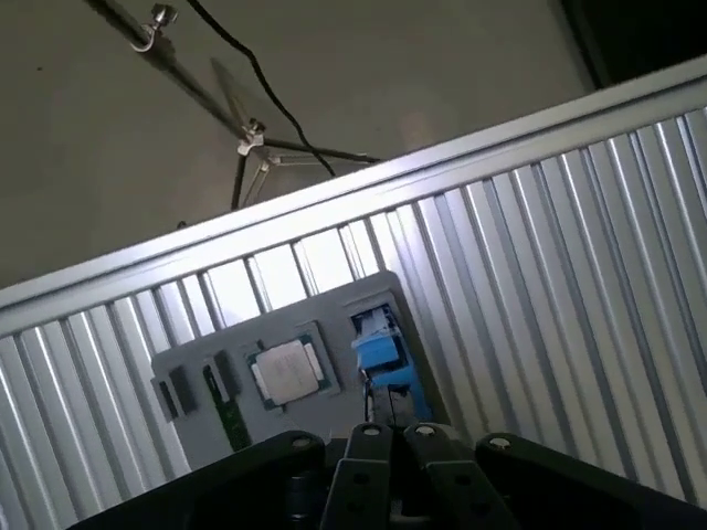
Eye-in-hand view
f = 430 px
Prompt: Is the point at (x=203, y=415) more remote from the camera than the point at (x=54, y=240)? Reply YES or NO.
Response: NO

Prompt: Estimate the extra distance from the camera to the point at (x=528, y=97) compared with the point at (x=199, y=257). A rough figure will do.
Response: About 767 mm

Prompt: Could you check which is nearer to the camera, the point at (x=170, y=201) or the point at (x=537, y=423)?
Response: The point at (x=537, y=423)

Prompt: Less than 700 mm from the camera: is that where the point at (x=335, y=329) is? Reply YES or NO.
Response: YES

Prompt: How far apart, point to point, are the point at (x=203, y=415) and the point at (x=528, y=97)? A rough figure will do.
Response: About 1109 mm

